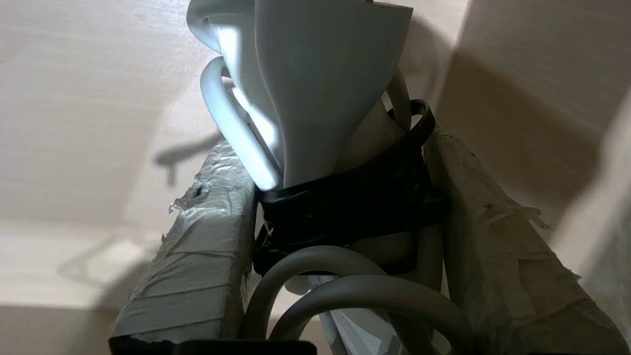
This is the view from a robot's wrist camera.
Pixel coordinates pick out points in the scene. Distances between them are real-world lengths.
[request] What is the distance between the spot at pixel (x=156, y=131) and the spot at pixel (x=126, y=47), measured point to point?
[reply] 4.7 cm
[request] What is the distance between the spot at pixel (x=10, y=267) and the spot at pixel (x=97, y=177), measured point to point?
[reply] 9.2 cm
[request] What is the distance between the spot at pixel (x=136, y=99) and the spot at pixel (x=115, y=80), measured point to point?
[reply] 1.4 cm
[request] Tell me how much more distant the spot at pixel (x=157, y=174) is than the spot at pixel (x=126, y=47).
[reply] 3.6 cm
